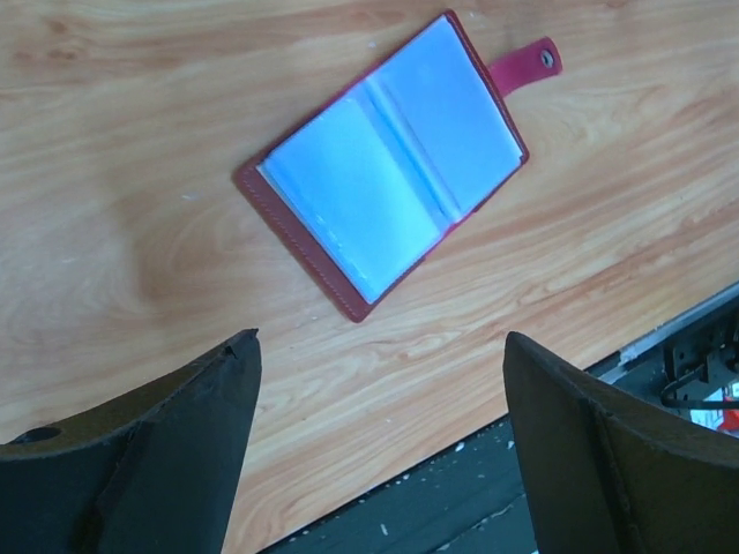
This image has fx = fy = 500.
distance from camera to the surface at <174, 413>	87 millimeters
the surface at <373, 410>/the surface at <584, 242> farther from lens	the surface at <584, 242>
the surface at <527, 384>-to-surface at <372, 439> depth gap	181 millimeters
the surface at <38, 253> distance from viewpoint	220 millimeters
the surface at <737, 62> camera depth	399 millimeters
